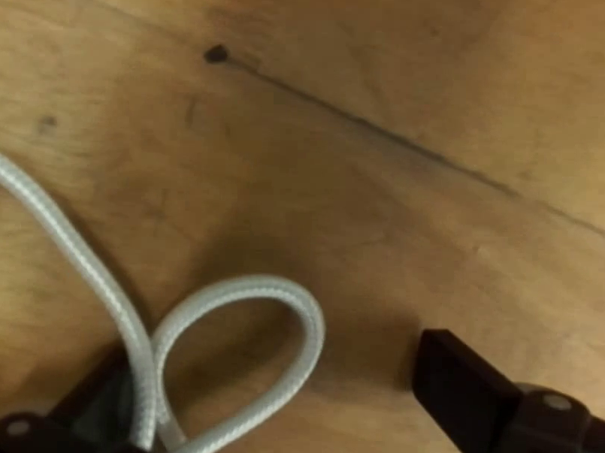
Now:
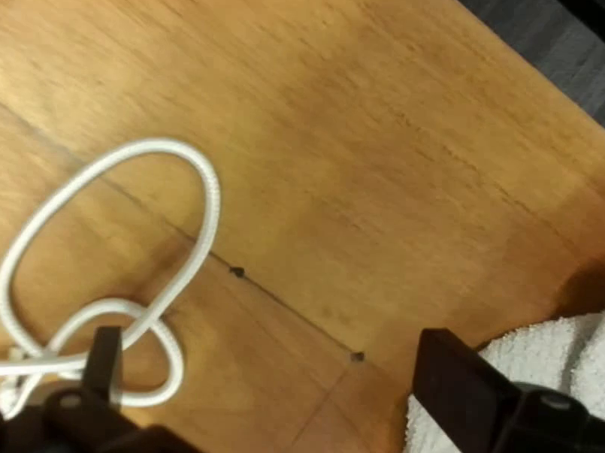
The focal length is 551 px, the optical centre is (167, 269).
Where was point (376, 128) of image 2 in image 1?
out of view
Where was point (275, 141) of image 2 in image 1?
out of view
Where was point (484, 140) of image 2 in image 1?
out of view
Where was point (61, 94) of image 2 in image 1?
[383, 67]
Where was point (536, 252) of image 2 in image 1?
out of view
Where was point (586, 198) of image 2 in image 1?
out of view
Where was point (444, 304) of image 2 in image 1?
out of view
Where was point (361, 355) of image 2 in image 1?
out of view
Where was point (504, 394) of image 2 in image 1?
on the gripper
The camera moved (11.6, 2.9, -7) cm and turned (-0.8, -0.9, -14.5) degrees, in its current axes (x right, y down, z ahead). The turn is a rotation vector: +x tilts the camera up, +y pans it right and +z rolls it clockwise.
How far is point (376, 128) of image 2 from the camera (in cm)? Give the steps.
Match in image 1: out of view, so can't triangulate
Estimated depth ≈ 23.3 cm
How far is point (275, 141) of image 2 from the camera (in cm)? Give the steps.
Match in image 1: out of view, so can't triangulate
Estimated depth ≈ 23.0 cm
